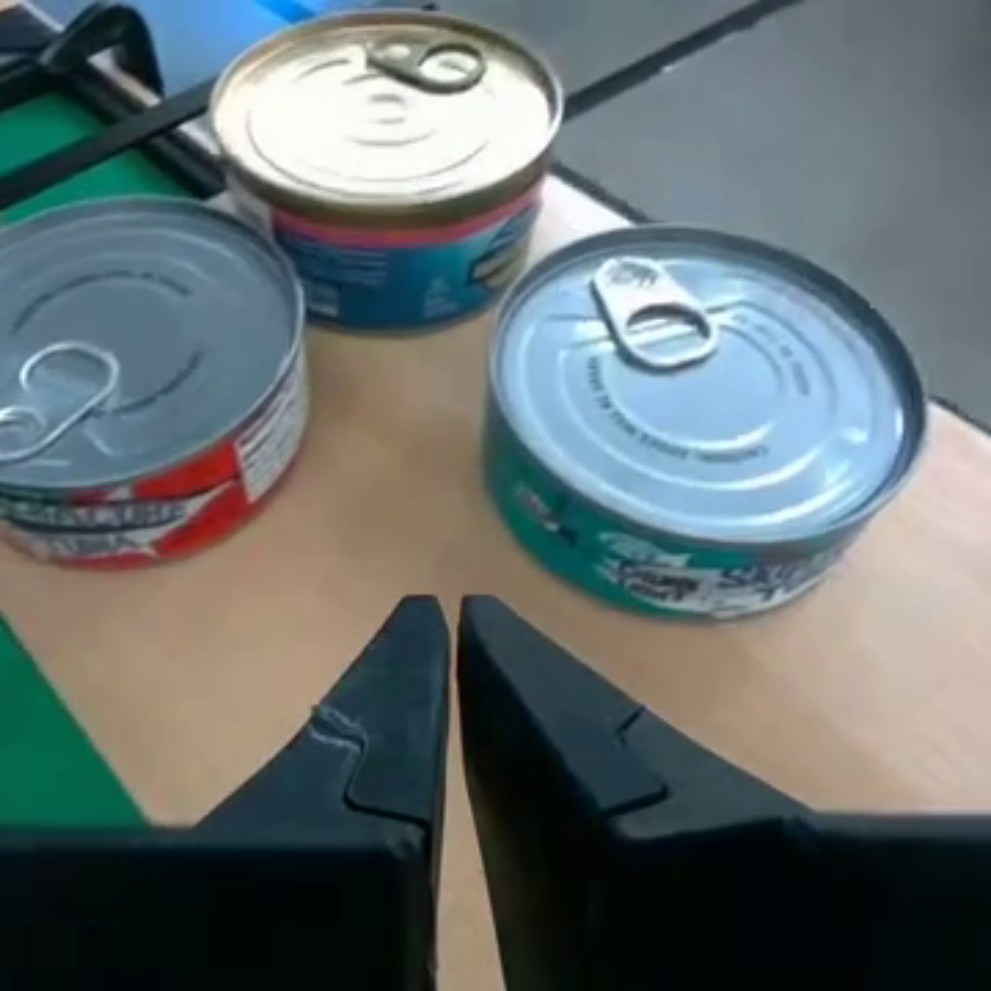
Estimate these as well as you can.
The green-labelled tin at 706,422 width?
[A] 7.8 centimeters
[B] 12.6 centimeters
A
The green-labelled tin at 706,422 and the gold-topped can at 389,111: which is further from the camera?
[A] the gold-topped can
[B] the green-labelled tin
A
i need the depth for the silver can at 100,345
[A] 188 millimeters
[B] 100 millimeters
A
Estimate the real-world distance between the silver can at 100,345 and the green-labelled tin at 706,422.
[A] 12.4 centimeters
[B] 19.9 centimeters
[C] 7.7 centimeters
A
